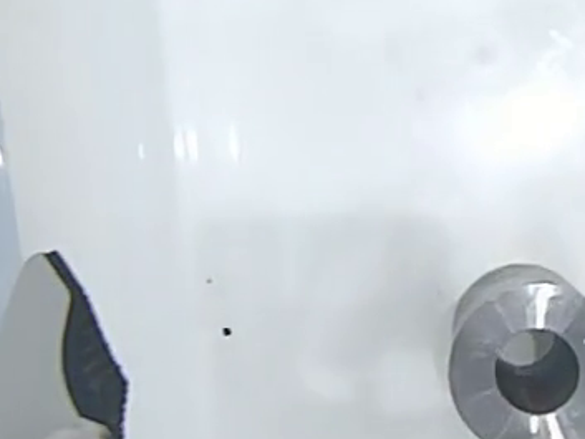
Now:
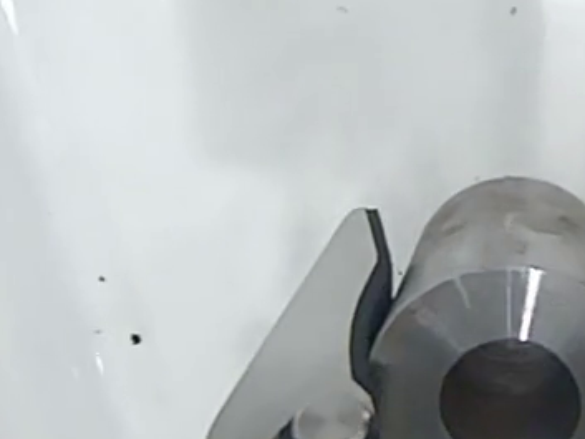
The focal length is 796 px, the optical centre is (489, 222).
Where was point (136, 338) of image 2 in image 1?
[227, 331]
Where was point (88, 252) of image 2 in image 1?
[201, 260]
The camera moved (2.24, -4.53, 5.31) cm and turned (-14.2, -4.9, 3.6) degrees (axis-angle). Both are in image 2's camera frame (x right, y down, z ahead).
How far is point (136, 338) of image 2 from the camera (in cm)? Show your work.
Same point in image 1: (227, 331)
Lens distortion: small
Corrected for the turn = (227, 331) rotated by (14.2, 4.9, -3.6) degrees = (303, 146)
Shift in y = 146 − 338 = -192 px
Pixels from centre = 146 − 222 = -76 px
Depth = (focal length × move down − pixels from centre × move ahead) ÷ shift = (796 × (-4.53) − (-76) × 5.31) ÷ (-192) = (-3605.88 − (-403.56)) ÷ (-192) = -3202.32 ÷ (-192) = 16.7 cm
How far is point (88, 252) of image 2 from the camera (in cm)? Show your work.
Same point in image 1: (201, 260)
Lens distortion: small
Corrected for the turn = (201, 260) rotated by (14.2, 4.9, -3.6) degrees = (269, 78)
Shift in x = 269 − 88 = 181 px
Pixels from centre = 269 − 489 = -220 px
Depth = (focal length × move right − pixels from centre × move ahead) ÷ shift = (796 × 2.24 − (-220) × 5.31) ÷ 181 = (1783.04 − (-1168.2)) ÷ 181 = 2951.24 ÷ 181 = 16.3 cm
